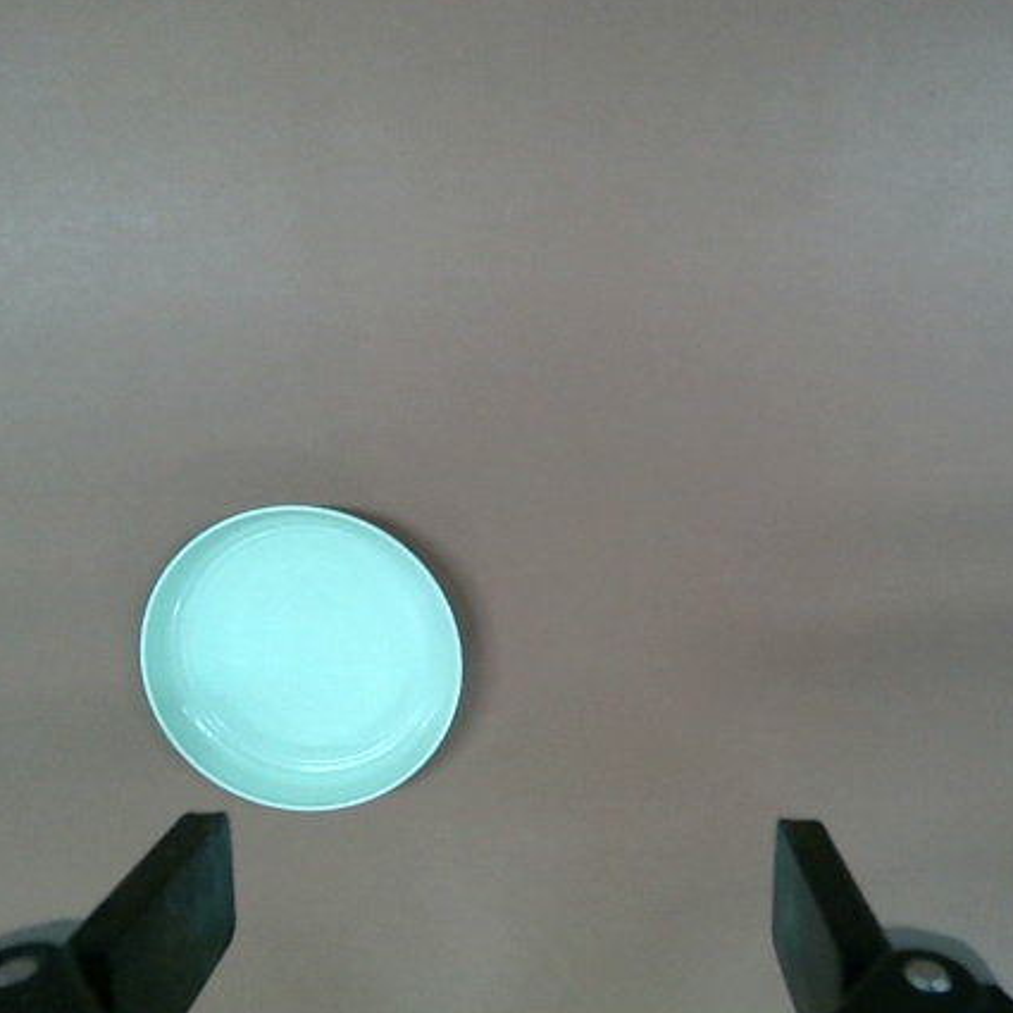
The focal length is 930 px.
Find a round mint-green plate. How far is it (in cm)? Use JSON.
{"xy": [299, 649], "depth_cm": 58.6}
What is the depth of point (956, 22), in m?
0.53
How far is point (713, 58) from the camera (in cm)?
53.3
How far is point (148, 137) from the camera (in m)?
0.53
